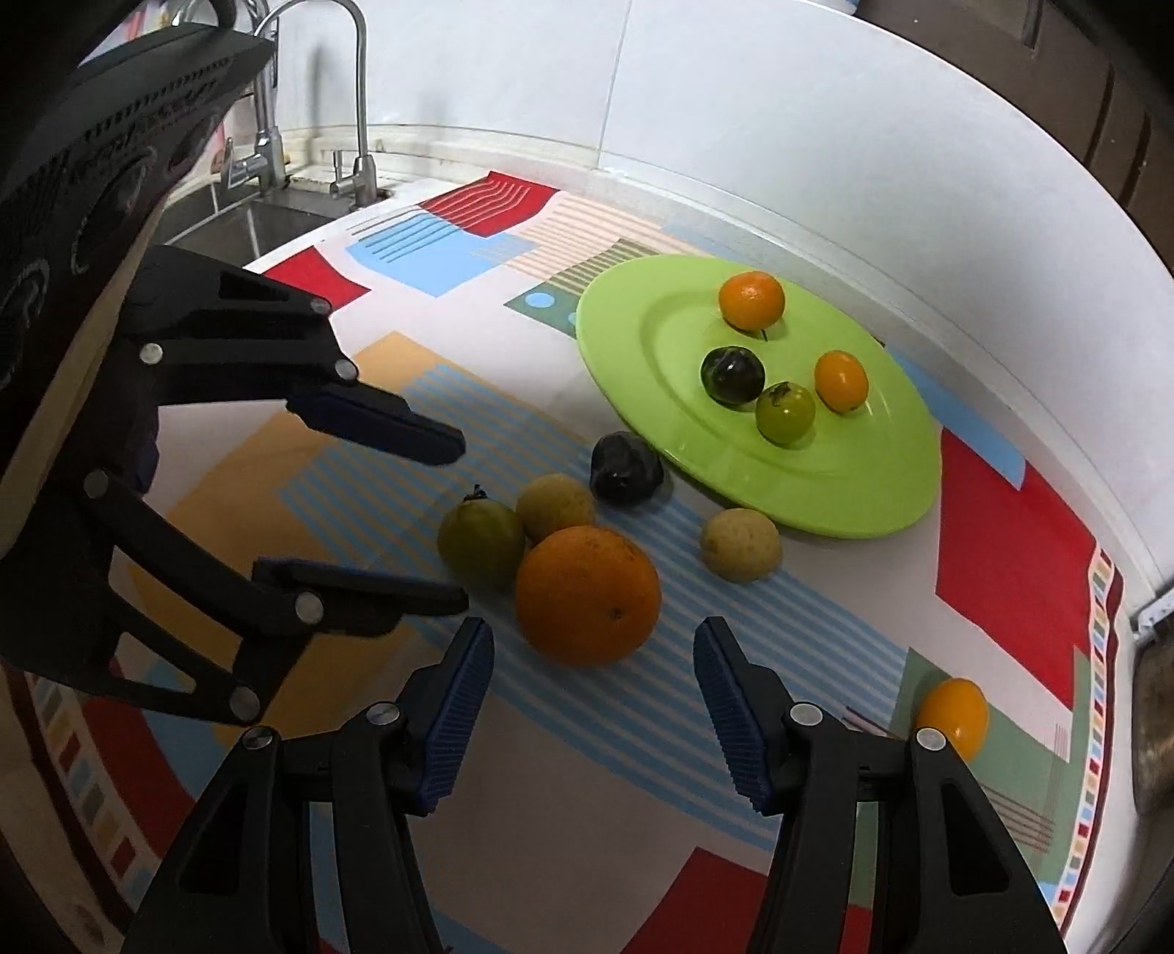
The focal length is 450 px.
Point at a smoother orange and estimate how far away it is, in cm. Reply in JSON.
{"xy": [588, 588], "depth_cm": 11.4}
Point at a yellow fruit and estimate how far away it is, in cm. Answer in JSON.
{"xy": [552, 501], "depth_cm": 14.1}
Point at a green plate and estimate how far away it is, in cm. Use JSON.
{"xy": [866, 472], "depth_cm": 19.4}
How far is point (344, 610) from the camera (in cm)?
9.7
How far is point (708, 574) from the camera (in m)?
0.161
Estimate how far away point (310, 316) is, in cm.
11.2
